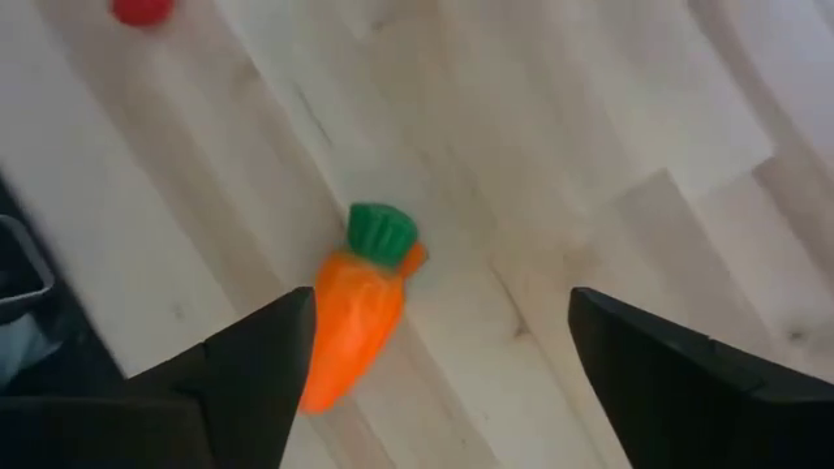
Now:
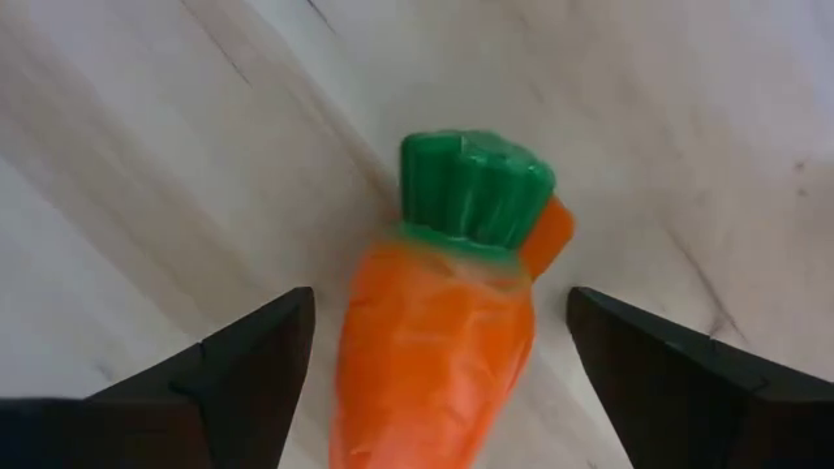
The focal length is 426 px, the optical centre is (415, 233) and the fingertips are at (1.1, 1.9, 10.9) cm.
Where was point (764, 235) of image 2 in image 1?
[546, 280]
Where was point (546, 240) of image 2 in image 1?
[412, 259]
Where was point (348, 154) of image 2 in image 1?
[327, 204]
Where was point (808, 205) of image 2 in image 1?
[569, 267]
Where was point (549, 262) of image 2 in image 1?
[414, 271]
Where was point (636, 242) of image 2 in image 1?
[474, 273]
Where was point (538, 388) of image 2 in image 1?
[413, 348]
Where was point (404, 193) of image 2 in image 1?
[348, 226]
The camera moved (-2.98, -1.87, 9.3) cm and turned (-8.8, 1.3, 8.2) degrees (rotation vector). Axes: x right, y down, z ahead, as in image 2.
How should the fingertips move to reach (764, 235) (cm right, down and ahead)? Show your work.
Match in image 1: (546, 280)
Lens distortion: small
Corrected for the turn = (546, 280) rotated by (8.8, -1.3, -8.2) degrees = (536, 196)
Disparity in x = 536 - 764 = -228 px
Pixels from centre = 536 - 415 = 121 px
Depth = (focal length * move right - pixels from centre * move ahead) / disparity = (426 * (-2.98) - 121 * 9.3) / (-228) = (-1269.48 - 1125.3) / (-228) = -2394.78 / (-228) = 10.5 cm
Right of the camera = (x - centre x) * depth / focal length = (764 - 415) * 10.5 / 426 = 8.6 cm
Down from the camera = (y - centre y) * depth / focal length = (235 - 233) * 10.5 / 426 = 0.0 cm
From the fingertips = (right, down, depth) - fingertips = (8.6, 0.0, 10.5) - (1.1, 1.9, 10.9) = (7.5, -1.9, -0.4) cm
Between the fingers? no
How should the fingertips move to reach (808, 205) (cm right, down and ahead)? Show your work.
Match in image 1: (569, 267)
Lens distortion: small
Corrected for the turn = (569, 267) rotated by (8.8, -1.3, -8.2) degrees = (557, 180)
Disparity in x = 557 - 808 = -251 px
Pixels from centre = 557 - 415 = 142 px
Depth = (focal length * move right - pixels from centre * move ahead) / disparity = (426 * (-2.98) - 142 * 9.3) / (-251) = (-1269.48 - 1320.6) / (-251) = -2590.08 / (-251) = 10.3 cm
Right of the camera ~ 9.7 cm
Down from the camera ~ -0.7 cm
From the fingertips = (right, down, depth) - fingertips = (9.7, -0.7, 10.3) - (1.1, 1.9, 10.9) = (8.6, -2.6, -0.6) cm
Between the fingers? no
